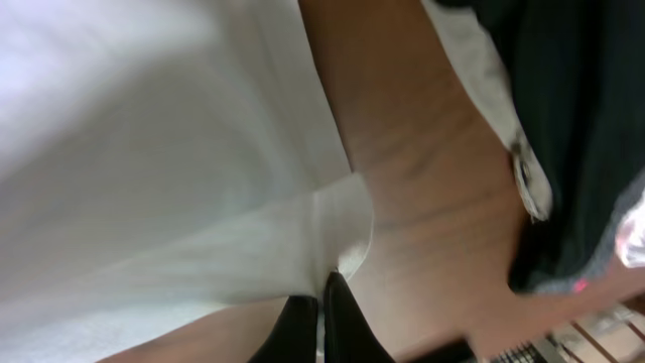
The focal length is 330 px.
Could you estimate how far the spot at (95, 249) is from the camera, in cm? A rough figure will do. -> That's 18 cm.
What distance is the spot at (426, 156) from the camera at, in cm? A rough figure will do. -> Close to 20 cm.
Please tell me the depth of the spot at (175, 42) as seen from the camera. Use cm. A rough figure will do. -> Around 14 cm.
Quick one: depth of the spot at (24, 273), in cm? A rough figure will do. -> It's about 18 cm away.
Need depth of the spot at (502, 264) from the camera. Use cm. A rough figure will do. -> About 27 cm from the camera.
How far into the scene is the spot at (375, 115), counting from the camera, in cm? A rough figure will do. -> That's 18 cm.
